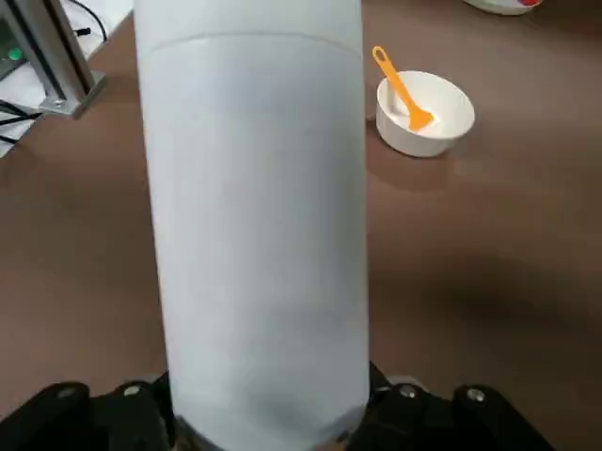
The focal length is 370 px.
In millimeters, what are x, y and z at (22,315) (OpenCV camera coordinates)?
(-234, 71, 302)

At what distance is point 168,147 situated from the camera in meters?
0.082

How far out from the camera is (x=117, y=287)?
323 mm

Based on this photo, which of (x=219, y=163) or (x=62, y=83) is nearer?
(x=219, y=163)

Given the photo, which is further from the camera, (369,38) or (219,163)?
(369,38)

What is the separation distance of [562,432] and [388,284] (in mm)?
184

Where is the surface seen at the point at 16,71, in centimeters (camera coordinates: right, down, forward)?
(-35.9, -19.9, 45.4)

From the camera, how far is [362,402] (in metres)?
0.102

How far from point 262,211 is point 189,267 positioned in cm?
2.2

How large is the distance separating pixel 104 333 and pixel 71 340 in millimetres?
25

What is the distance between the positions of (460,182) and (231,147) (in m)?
0.415

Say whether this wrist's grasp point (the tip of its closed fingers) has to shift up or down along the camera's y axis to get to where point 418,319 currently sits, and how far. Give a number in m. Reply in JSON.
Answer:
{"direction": "down", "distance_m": 0.032}

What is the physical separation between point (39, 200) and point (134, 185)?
0.089 metres

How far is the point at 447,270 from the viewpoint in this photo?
0.370 m

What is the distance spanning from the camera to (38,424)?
8.9 cm

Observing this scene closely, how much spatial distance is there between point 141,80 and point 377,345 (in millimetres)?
292

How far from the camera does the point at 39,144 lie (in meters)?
0.397

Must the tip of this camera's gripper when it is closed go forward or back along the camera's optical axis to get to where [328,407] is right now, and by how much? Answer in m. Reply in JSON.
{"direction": "back", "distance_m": 0.064}

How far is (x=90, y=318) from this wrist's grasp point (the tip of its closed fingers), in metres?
0.230

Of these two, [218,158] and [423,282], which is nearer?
[218,158]

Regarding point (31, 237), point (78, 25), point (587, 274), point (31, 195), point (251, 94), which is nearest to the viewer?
point (251, 94)

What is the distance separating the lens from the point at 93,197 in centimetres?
36.9

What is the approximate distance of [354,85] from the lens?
0.290ft

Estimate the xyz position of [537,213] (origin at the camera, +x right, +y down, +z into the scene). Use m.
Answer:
(0.275, -0.020, 0.423)

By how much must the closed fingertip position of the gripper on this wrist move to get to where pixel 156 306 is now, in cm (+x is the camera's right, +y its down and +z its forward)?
(-12.0, 1.6, 16.3)

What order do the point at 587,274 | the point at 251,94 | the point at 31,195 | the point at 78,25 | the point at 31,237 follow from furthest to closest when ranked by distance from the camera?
1. the point at 78,25
2. the point at 587,274
3. the point at 31,195
4. the point at 31,237
5. the point at 251,94

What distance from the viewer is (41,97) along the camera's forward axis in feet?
1.427
